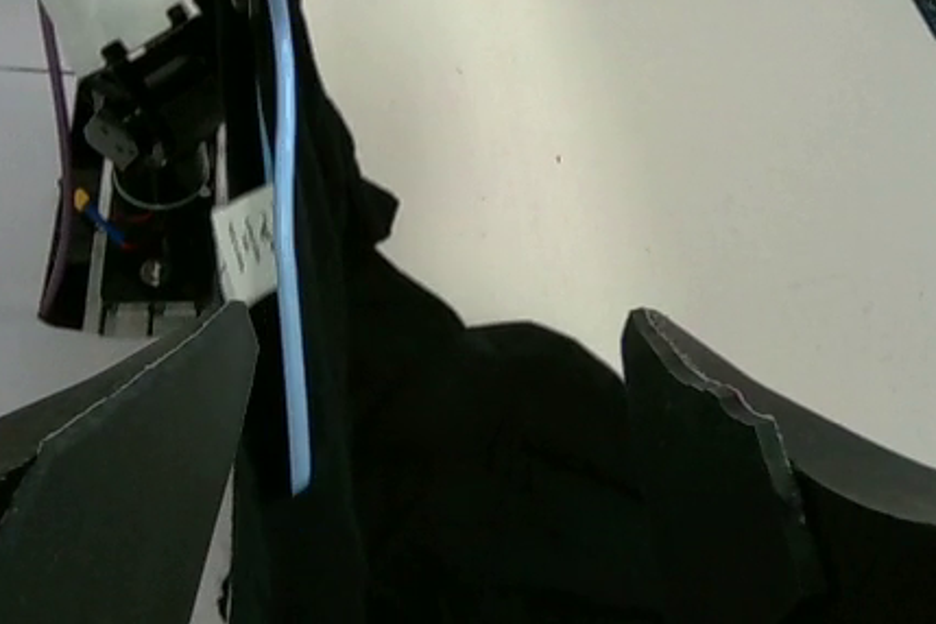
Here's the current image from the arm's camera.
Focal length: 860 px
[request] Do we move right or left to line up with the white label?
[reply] left
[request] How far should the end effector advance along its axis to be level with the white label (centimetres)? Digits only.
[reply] 6.9
